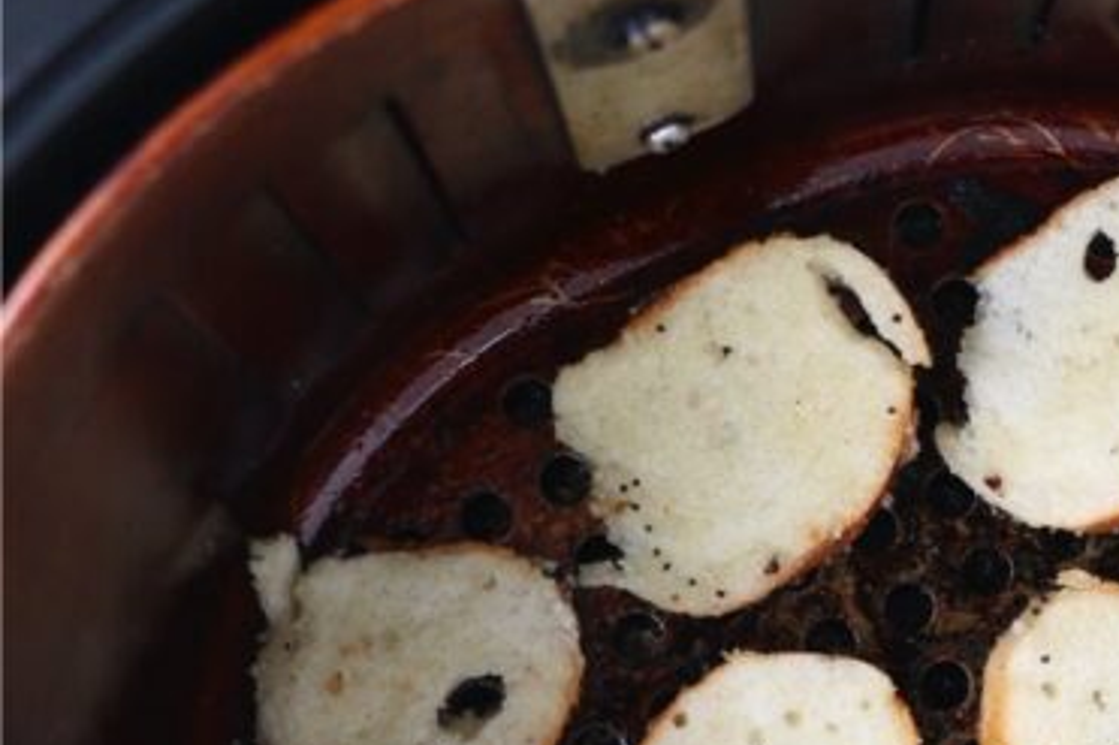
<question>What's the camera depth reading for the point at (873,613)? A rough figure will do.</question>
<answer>44 cm, roughly.</answer>
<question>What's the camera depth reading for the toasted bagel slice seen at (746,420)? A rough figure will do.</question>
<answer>43 cm, roughly.</answer>
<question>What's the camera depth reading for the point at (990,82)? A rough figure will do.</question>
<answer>44 cm, roughly.</answer>
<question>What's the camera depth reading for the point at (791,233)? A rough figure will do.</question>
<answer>44 cm, roughly.</answer>
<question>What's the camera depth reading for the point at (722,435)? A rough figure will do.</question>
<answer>43 cm, roughly.</answer>
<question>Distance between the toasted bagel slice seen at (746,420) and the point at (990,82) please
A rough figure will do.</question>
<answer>Around 5 cm, point to point.</answer>
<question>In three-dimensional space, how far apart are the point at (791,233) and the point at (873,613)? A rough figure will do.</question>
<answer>About 4 cm, straight-line.</answer>
